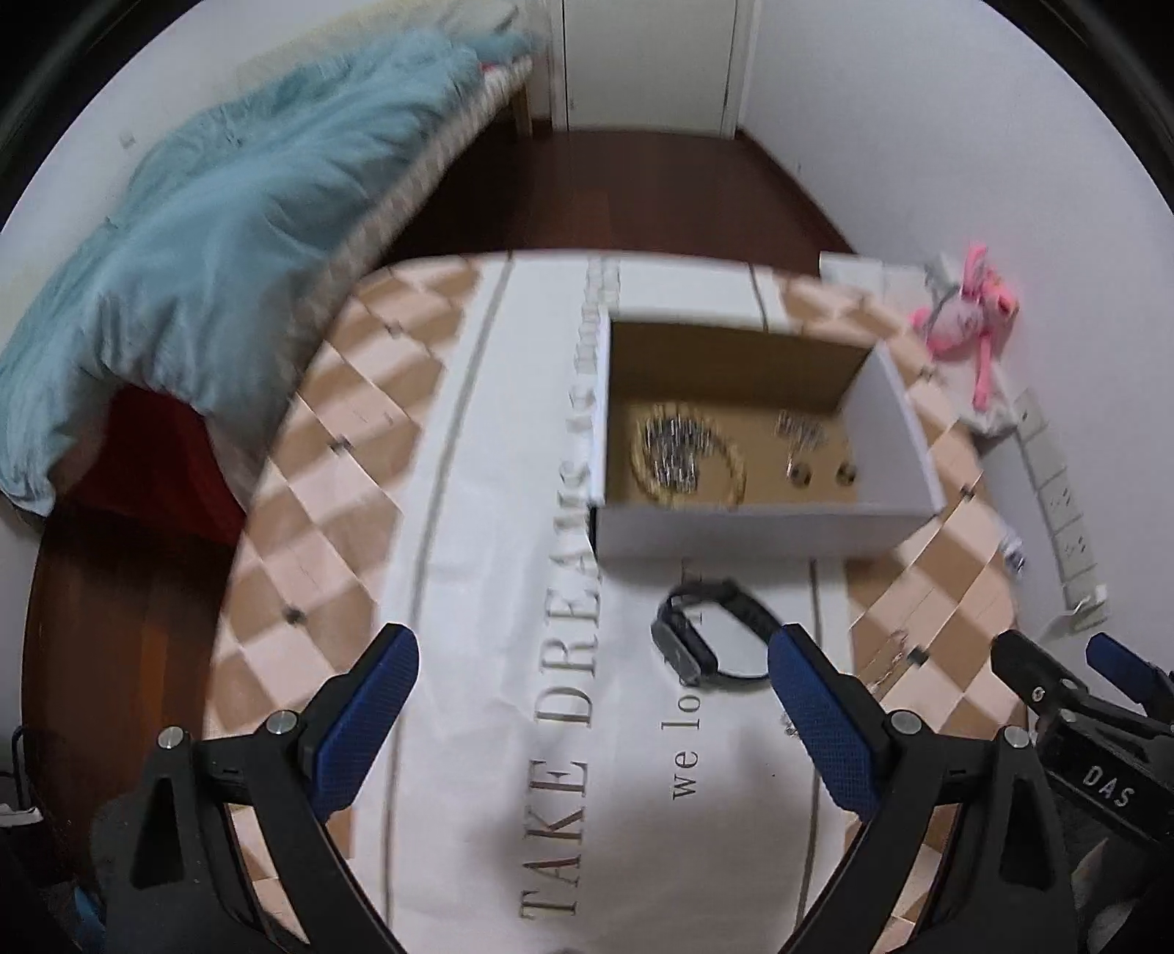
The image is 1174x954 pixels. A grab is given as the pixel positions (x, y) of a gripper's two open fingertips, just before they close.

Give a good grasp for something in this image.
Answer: [[798, 582], [800, 492]]

